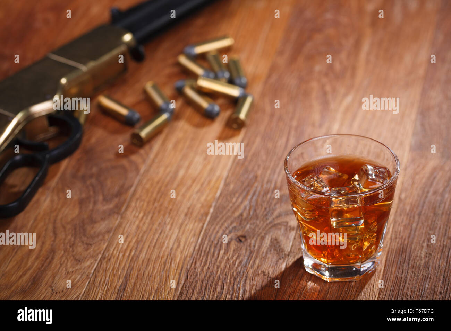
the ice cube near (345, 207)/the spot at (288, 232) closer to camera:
ice cube near (345, 207)
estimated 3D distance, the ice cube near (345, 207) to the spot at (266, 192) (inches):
5
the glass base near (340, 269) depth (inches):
21
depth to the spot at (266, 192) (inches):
25
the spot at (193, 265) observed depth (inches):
22
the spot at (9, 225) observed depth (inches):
24
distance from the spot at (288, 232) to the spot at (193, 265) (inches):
3
